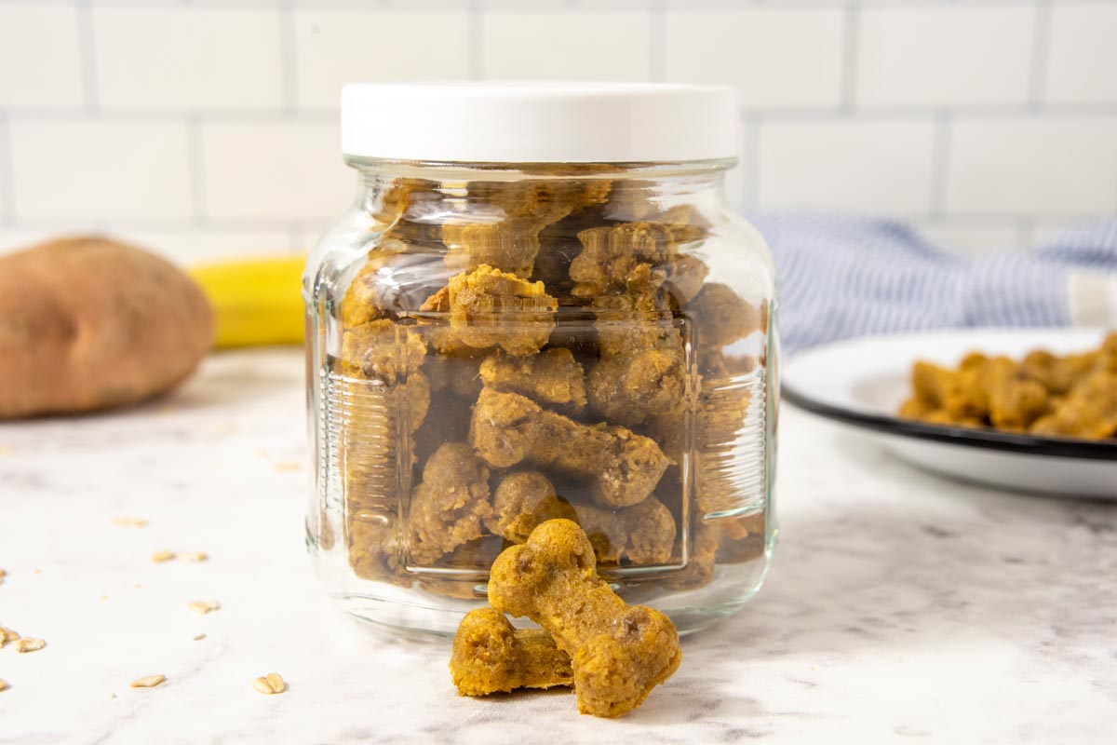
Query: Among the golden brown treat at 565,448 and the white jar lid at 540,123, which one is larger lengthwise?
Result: the white jar lid
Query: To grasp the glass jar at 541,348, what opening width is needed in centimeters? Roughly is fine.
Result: about 12 centimeters
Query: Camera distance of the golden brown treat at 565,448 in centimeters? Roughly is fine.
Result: about 46 centimeters
